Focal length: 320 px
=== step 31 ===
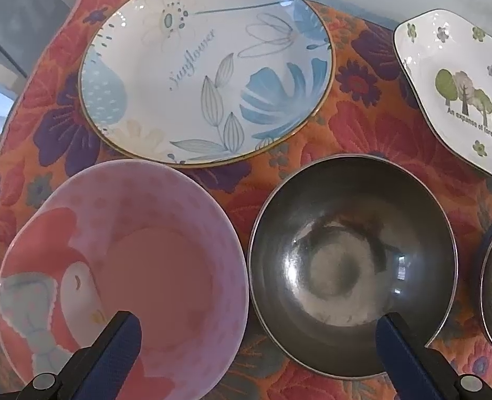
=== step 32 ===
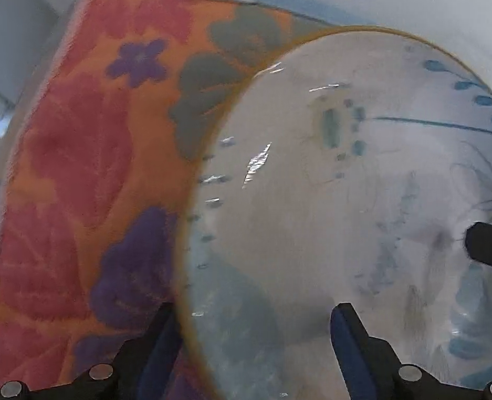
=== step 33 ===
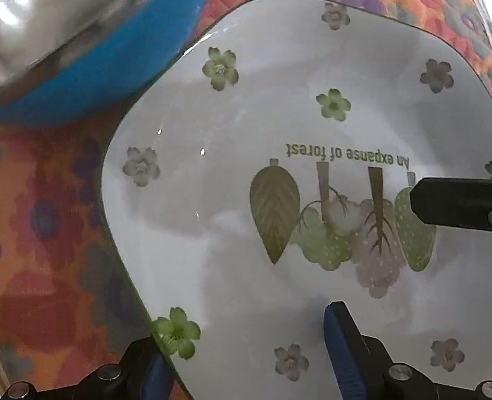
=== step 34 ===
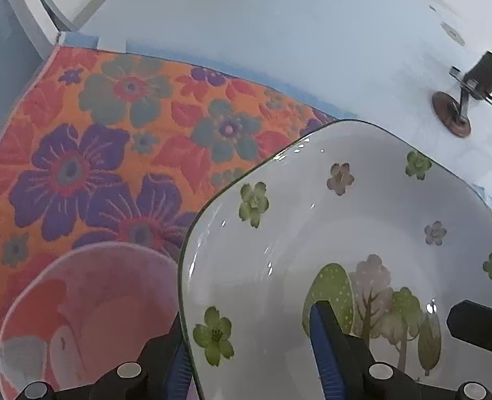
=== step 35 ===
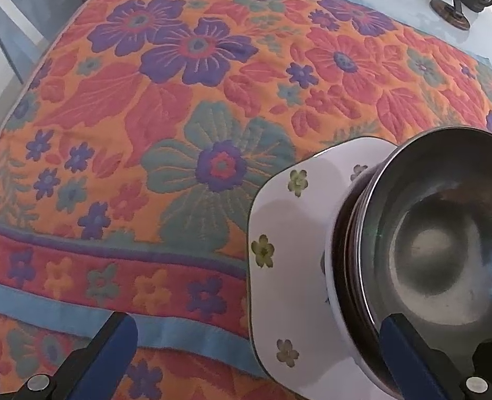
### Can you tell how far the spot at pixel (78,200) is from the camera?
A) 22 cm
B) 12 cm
A) 22 cm

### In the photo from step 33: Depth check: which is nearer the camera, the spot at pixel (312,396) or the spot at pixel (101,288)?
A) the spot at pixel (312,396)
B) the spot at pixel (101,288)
A) the spot at pixel (312,396)

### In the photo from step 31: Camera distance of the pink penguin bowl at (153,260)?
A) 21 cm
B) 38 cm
A) 21 cm

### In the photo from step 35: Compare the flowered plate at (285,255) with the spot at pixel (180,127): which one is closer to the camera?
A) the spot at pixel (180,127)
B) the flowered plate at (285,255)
B) the flowered plate at (285,255)

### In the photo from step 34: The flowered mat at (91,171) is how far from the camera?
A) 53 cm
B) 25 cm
B) 25 cm

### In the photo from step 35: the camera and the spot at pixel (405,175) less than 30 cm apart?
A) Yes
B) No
A) Yes

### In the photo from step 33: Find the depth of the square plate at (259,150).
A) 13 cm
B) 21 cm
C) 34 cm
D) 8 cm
A) 13 cm

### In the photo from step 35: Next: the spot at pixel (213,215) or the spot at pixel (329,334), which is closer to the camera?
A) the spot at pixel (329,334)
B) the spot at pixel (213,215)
A) the spot at pixel (329,334)

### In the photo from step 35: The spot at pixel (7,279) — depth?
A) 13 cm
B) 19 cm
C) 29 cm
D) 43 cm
B) 19 cm

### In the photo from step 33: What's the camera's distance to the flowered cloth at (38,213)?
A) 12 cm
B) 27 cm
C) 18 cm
A) 12 cm

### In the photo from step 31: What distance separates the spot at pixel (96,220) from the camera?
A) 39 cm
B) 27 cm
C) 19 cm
C) 19 cm

